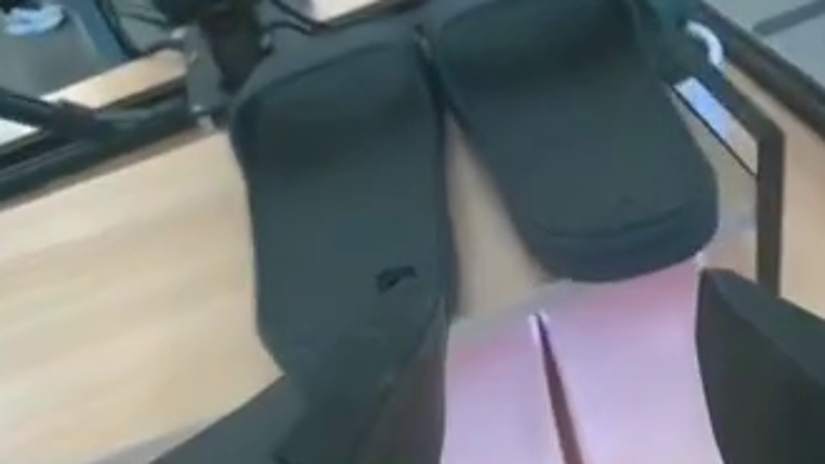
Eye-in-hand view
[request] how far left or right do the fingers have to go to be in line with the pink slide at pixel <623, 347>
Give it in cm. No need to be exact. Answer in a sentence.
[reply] It's 6 cm right.
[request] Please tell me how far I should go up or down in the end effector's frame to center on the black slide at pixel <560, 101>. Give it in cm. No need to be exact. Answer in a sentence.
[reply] Go 3 cm down.
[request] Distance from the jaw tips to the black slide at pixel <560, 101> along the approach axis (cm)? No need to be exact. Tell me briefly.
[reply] Still 24 cm.
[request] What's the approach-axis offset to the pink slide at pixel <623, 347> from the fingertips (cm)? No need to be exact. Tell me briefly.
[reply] Still 27 cm.
